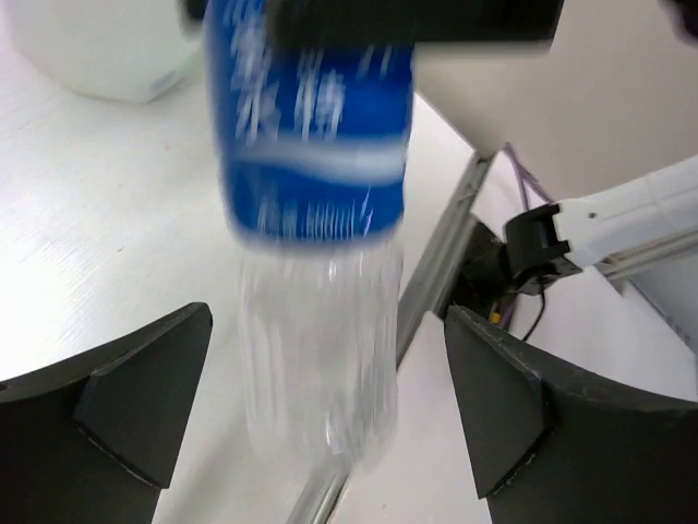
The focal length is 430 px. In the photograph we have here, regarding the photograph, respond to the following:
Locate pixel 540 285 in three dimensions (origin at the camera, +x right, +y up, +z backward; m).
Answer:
(0.228, -0.022, -0.486)

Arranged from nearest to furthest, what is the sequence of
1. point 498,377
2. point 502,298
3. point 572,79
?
point 498,377
point 502,298
point 572,79

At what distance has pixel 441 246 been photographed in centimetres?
57.9

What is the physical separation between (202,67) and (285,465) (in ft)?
1.39

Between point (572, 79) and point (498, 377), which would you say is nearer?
point (498, 377)

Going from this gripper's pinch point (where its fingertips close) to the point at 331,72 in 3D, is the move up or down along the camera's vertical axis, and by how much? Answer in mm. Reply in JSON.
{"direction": "up", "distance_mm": 67}

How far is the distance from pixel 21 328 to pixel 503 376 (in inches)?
13.48

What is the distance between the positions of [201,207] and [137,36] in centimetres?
15.8

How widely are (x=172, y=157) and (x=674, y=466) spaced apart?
441mm

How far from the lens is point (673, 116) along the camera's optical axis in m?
0.60

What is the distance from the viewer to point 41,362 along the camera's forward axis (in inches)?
12.06

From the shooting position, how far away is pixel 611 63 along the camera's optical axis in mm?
599

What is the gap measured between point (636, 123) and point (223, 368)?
675 millimetres

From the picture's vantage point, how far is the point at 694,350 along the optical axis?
87.4 cm

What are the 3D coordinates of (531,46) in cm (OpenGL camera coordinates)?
(5.4, 6.2, -12.0)

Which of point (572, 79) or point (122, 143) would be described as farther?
point (572, 79)

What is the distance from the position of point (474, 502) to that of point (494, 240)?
354mm

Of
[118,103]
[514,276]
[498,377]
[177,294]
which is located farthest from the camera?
[514,276]

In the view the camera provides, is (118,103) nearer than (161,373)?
No

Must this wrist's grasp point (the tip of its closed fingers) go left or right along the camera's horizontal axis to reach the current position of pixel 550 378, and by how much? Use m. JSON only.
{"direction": "right", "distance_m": 0.046}

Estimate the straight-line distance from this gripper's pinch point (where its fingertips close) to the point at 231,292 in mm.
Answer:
269

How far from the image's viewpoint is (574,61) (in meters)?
0.62

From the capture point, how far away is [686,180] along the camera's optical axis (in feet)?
1.24

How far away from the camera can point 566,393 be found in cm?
7.2

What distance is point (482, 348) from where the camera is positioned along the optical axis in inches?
4.31

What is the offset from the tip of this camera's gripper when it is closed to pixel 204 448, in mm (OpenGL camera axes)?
(-104, -129, -192)

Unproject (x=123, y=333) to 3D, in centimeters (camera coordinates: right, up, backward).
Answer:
(-17.4, -5.4, -34.1)
